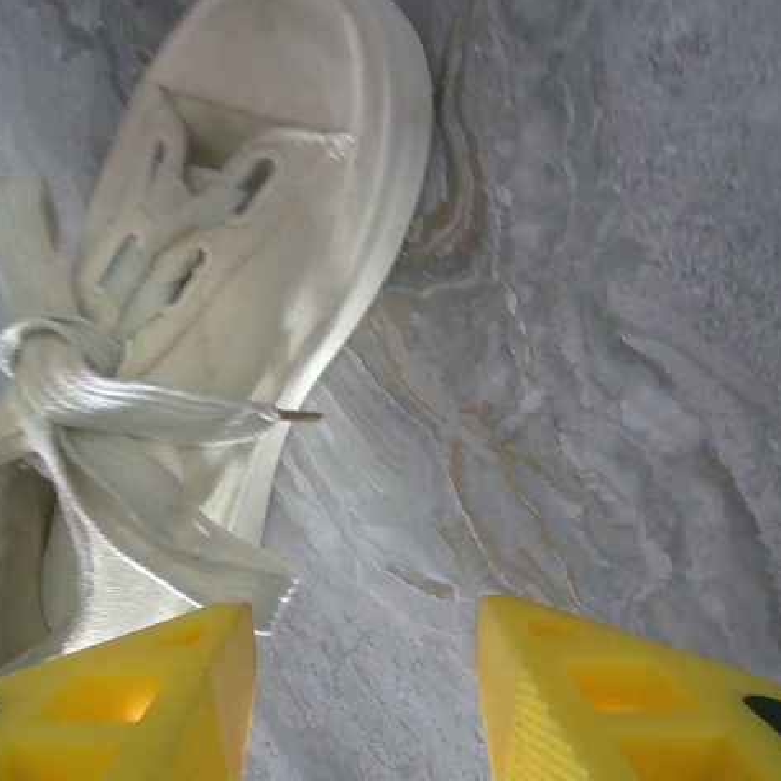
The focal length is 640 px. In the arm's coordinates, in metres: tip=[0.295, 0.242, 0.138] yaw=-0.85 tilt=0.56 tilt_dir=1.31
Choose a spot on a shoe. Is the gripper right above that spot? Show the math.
Shoe: pixel (252, 206)
Spot straight below the gripper: (488, 500)
Offset right in the picture: about -0.052 m
Offset up in the picture: about 0.087 m
Picture right, in the arm's axes = (cos(yaw), sin(yaw)) = (cos(-0.85), sin(-0.85)) = (0.660, -0.751)
Picture up, in the arm's axes = (-sin(yaw), cos(yaw)) = (0.751, 0.660)
Move = offset right * picture right + offset up * picture up = -0.052 * (0.660, -0.751) + 0.087 * (0.751, 0.660) = (0.031, 0.096) m
New position = tip + move = (0.295, 0.242) + (0.031, 0.096) = (0.326, 0.338) m
Length of the move = sqrt(0.031^2 + 0.096^2) = 0.101 m
Lined up (within 0.02 m)? 0.101 >= 0.02, so no
